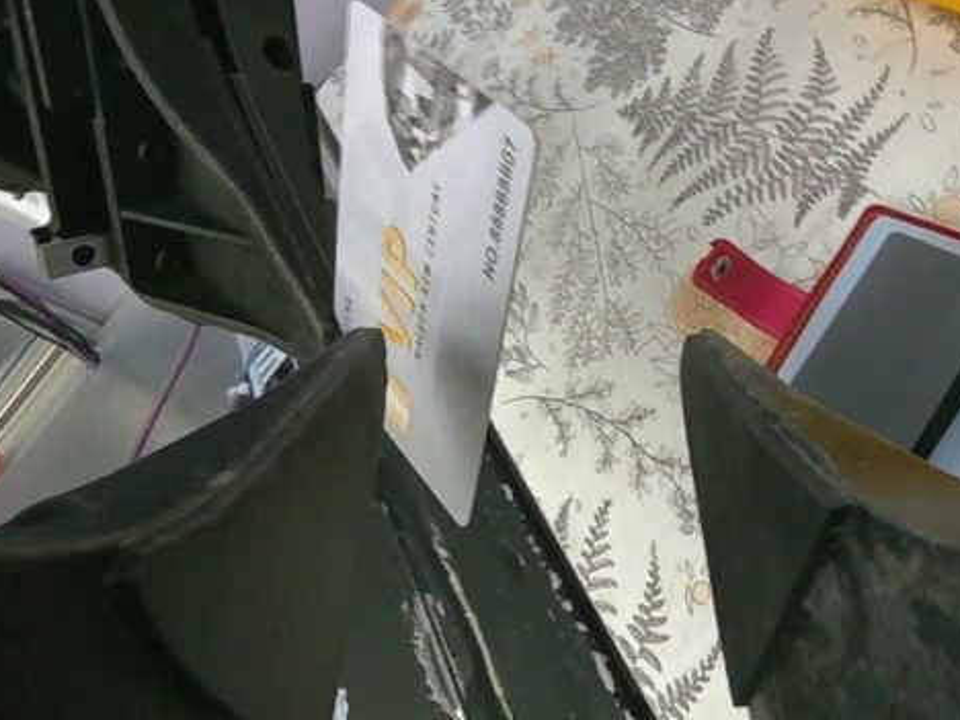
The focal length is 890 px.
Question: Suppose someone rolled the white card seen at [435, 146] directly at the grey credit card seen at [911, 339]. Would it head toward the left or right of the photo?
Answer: Right

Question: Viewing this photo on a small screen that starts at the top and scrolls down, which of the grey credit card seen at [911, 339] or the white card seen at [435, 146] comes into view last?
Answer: The grey credit card

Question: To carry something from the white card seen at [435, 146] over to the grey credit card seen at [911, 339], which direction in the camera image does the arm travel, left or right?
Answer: Right

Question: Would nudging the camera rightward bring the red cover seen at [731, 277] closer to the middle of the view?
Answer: Yes

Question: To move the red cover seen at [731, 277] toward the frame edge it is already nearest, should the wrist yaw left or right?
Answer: Left

